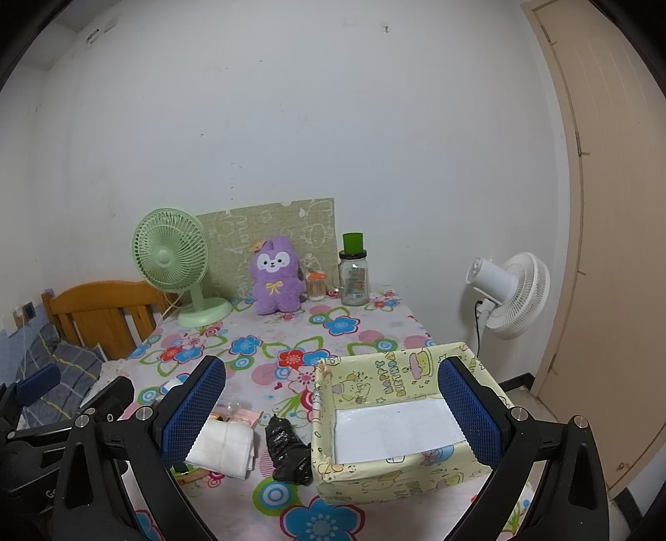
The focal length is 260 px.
distance camera pixel x=383, y=434 Answer: 28.3 cm
Which sits in front relative to the camera, pixel x=293, y=232 or pixel x=533, y=357? Answer: pixel x=293, y=232
Tell me how far into the scene pixel x=292, y=75 sits, measured from the camera. Answer: 58.5 cm
How far is pixel x=273, y=321 from where the picture was taken? Answer: 64.0 cm
